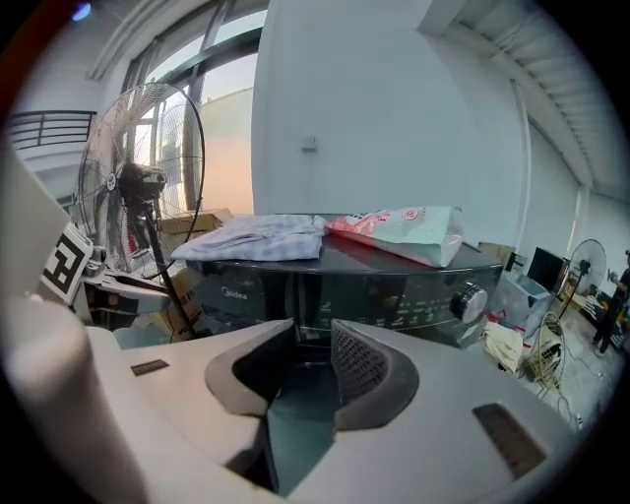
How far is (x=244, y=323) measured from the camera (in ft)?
0.73

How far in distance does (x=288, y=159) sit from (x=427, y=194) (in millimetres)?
904

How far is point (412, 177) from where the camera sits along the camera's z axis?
76.6cm

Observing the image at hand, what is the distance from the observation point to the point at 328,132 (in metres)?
0.74

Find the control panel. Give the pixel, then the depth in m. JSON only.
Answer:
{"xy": [394, 286], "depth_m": 0.174}

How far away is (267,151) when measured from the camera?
81.1 centimetres

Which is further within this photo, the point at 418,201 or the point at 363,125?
the point at 418,201

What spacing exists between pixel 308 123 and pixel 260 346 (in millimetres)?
1042

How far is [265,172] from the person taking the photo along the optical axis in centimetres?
86.3

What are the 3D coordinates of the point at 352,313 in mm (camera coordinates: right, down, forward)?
(54, 87, 191)

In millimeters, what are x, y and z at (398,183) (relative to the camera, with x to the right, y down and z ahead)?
(516, -408, 793)

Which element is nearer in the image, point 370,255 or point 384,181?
point 370,255

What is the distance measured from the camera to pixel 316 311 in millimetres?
197

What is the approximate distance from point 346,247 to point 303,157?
2.611 feet

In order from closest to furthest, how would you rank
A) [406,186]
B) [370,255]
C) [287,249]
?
[287,249] < [370,255] < [406,186]

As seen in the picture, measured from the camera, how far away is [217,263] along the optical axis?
0.637 ft

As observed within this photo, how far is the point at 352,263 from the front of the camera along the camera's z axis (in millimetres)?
194

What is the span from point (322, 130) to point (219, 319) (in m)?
1.00
